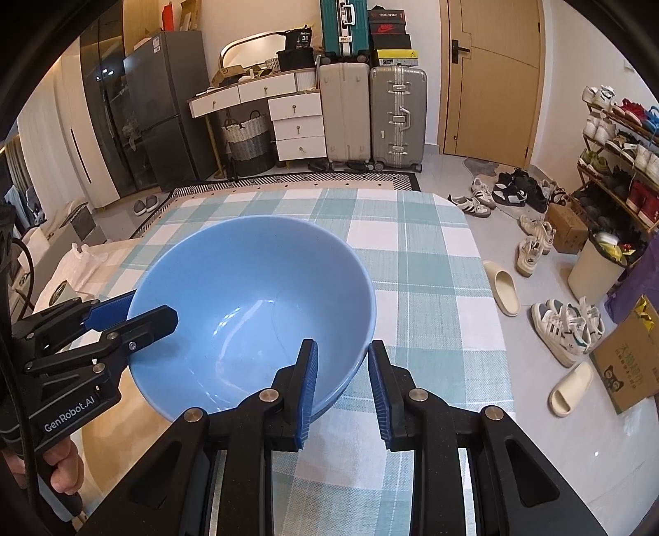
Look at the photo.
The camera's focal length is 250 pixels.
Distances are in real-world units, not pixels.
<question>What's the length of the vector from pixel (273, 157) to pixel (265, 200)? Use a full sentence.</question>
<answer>The distance from pixel (273, 157) to pixel (265, 200) is 174.6 cm.</answer>
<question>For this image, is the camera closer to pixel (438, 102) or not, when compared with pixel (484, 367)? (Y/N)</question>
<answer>N</answer>
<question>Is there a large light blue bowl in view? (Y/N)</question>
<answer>Y</answer>
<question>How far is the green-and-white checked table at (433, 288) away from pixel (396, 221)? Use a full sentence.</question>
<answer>The actual distance between the green-and-white checked table at (433, 288) and pixel (396, 221) is close to 16.3 cm.</answer>
